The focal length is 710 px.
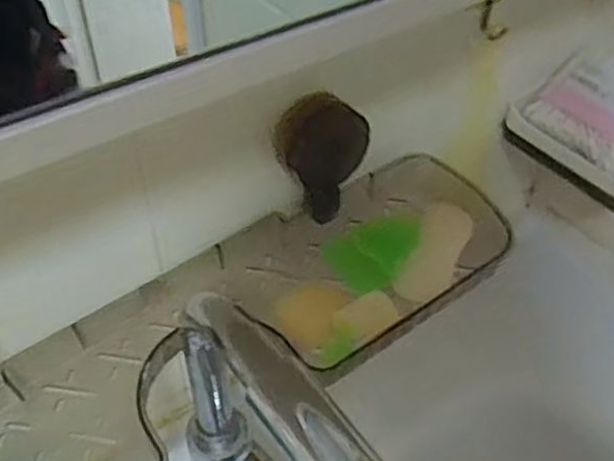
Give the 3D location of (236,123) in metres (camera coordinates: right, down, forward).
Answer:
(-0.043, -0.066, 0.434)

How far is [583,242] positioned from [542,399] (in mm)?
166

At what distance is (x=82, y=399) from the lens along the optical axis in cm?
42.0

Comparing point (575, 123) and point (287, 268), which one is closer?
point (287, 268)

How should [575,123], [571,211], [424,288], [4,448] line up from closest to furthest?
[4,448] → [424,288] → [575,123] → [571,211]

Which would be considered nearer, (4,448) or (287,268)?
(4,448)

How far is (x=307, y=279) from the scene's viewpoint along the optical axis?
481 millimetres

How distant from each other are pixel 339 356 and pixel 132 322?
5.24 inches

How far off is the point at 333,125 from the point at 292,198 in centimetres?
5.5

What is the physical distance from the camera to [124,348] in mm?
447

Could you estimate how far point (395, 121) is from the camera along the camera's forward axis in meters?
0.549

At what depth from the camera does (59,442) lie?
40.7cm

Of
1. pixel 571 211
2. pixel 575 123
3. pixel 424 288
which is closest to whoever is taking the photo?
pixel 424 288

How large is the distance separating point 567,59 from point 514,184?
18.1 centimetres

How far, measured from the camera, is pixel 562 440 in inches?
23.56

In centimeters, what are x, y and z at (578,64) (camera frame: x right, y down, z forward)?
(21.1, -12.9, 55.0)

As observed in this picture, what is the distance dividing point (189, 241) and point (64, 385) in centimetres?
11.5

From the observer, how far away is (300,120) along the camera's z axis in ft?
1.454

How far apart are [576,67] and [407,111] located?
0.137 m

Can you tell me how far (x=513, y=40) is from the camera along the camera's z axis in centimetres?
59.2

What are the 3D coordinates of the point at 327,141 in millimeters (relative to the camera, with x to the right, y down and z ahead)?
(13, -57, 450)

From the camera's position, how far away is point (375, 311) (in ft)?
1.483

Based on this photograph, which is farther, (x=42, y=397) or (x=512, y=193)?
(x=512, y=193)
